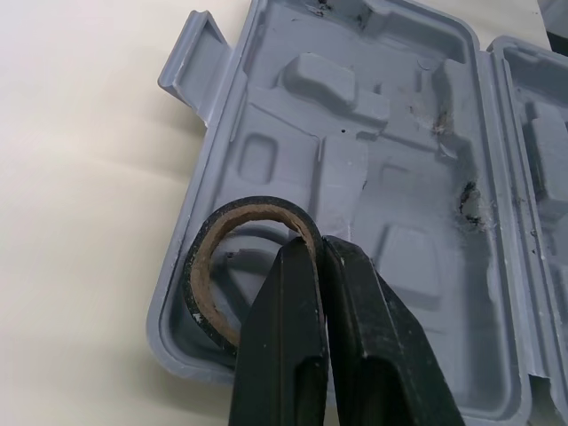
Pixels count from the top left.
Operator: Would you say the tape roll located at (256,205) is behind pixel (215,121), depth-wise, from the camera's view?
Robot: Nope
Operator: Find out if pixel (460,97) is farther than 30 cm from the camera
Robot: Nope
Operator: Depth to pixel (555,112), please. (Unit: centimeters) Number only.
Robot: 18.2
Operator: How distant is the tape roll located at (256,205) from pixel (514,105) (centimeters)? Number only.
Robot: 15.1
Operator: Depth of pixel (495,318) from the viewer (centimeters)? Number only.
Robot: 12.3
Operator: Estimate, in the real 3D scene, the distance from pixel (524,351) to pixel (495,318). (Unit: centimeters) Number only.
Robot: 1.3
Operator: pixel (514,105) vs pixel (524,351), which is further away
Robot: pixel (514,105)
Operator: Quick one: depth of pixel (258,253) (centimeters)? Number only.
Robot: 11.7
